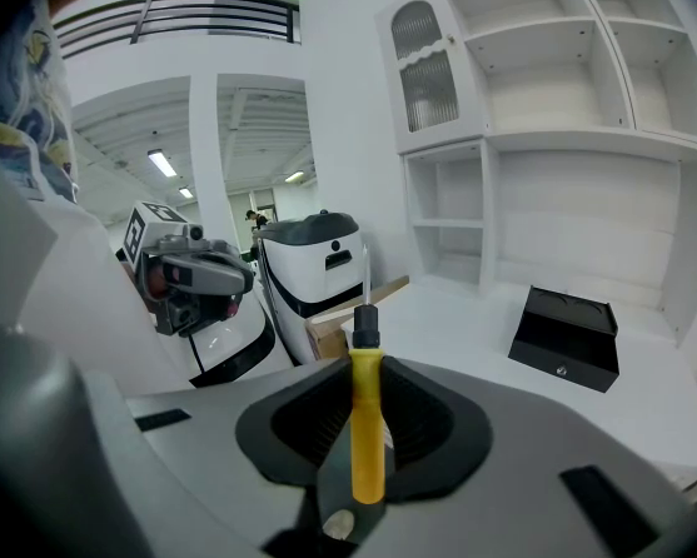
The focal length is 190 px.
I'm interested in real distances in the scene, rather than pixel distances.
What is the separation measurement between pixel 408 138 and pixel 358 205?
0.73 metres

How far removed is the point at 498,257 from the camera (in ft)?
2.04

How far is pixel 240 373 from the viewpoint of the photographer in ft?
2.09

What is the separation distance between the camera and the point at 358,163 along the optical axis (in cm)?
109.6

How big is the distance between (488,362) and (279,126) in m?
3.26

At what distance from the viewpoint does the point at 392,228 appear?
105.9cm

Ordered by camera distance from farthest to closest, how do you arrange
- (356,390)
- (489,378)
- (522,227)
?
1. (522,227)
2. (489,378)
3. (356,390)

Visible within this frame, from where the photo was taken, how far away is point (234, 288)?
7.05 inches

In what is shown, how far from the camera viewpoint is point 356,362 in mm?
110

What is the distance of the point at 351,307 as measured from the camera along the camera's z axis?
80.3 cm

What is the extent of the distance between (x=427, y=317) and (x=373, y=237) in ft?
2.60

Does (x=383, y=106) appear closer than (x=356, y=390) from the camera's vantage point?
No

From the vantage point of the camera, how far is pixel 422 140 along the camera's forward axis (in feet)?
1.57

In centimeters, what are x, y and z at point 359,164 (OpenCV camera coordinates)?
(6.0, -73.1, 109.0)

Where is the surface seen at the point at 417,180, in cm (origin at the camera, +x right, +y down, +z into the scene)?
(25.1, -36.7, 62.2)

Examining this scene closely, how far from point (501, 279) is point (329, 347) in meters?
0.74

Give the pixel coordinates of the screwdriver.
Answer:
[366,417]

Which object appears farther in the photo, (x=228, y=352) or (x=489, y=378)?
(x=228, y=352)
